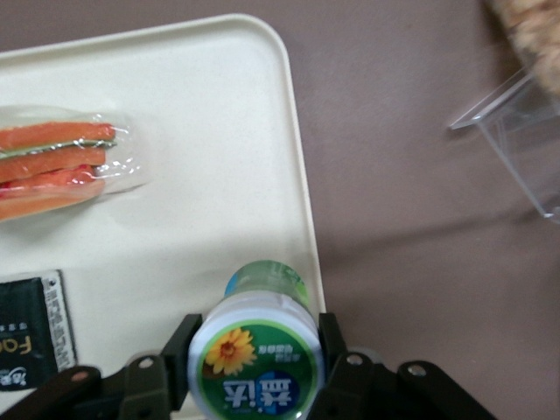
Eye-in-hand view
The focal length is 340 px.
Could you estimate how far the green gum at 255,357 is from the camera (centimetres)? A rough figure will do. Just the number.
13
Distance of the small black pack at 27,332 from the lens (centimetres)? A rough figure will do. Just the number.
22
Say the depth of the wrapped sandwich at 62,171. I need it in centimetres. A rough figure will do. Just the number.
21
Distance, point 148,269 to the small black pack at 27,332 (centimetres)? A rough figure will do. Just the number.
8
